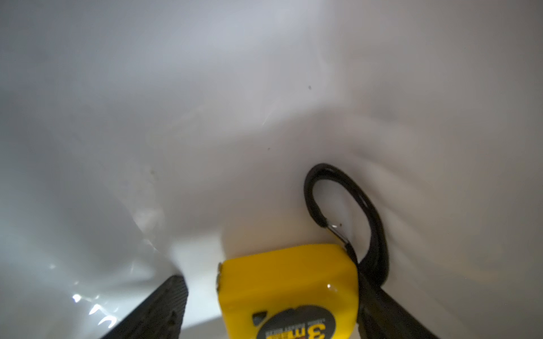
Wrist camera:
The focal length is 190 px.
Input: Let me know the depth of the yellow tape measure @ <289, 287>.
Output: 0.075 meters
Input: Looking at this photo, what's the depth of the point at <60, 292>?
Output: 0.086 meters
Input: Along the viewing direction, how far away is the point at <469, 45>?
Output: 0.067 meters
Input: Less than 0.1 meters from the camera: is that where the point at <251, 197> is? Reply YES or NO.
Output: YES
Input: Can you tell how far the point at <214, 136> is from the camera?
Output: 0.066 meters
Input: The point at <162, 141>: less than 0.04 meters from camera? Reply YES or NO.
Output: NO
